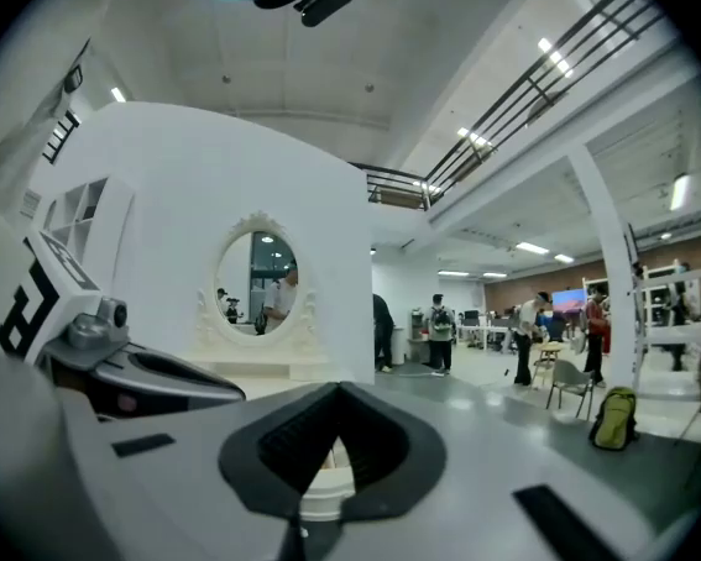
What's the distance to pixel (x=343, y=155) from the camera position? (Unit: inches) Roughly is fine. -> Its depth is about 185 inches.
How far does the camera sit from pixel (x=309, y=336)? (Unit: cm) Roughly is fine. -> The depth is 89 centimeters.
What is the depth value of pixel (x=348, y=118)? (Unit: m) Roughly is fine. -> It's roughly 3.62 meters from the lens.
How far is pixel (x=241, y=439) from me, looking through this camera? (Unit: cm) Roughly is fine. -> I'd say 4 centimeters.
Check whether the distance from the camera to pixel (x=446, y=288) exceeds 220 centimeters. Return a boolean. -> True
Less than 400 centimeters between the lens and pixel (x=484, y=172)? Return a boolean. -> True
